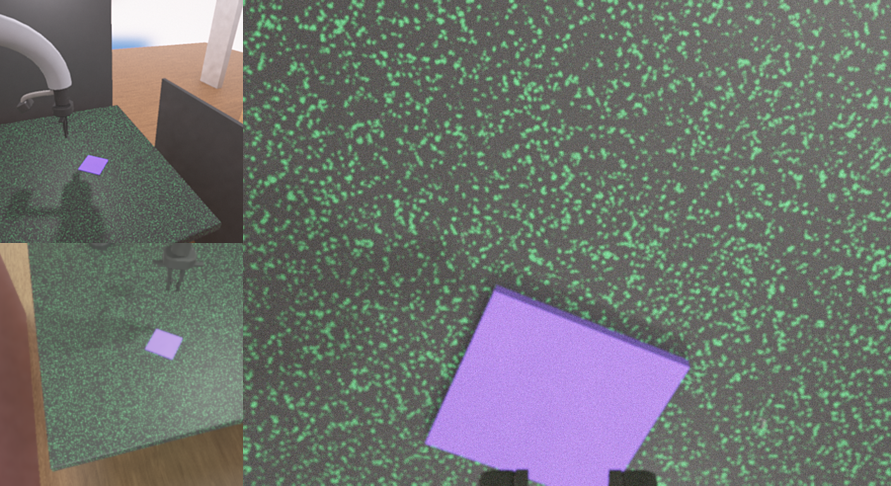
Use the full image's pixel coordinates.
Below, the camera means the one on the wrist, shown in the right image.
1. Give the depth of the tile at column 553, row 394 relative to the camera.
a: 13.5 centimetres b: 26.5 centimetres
b
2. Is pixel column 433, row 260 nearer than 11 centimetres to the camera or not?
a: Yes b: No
b
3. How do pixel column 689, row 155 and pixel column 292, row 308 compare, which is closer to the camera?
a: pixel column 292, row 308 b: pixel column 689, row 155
b
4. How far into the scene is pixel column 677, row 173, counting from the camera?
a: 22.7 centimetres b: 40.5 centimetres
a
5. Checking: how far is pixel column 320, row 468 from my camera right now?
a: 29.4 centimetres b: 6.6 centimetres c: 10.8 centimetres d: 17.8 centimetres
a
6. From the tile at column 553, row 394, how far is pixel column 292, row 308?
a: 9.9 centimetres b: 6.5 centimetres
a
